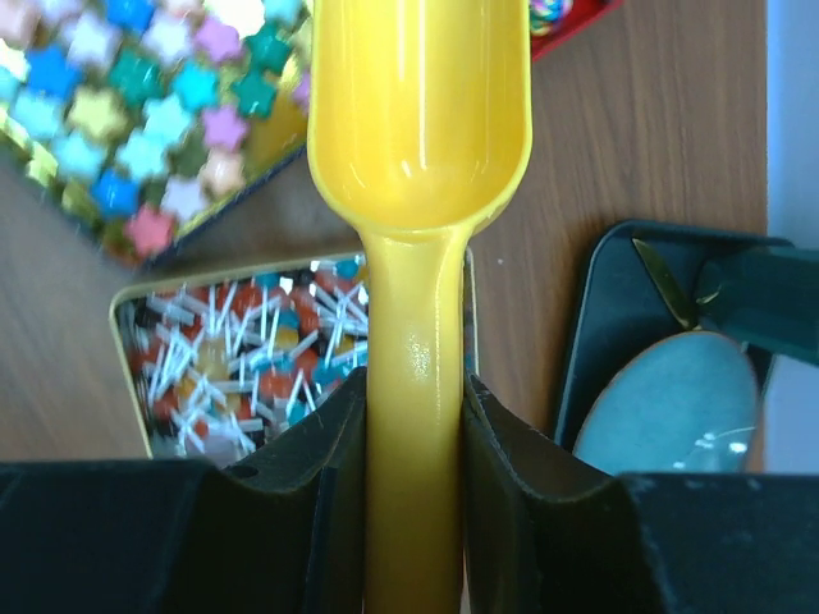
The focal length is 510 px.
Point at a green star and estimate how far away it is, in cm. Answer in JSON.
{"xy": [135, 76], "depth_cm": 23.8}
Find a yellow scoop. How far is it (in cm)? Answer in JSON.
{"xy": [419, 137], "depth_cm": 13.8}
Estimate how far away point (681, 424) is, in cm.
46.1
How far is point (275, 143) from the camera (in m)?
0.269
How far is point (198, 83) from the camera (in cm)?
24.8
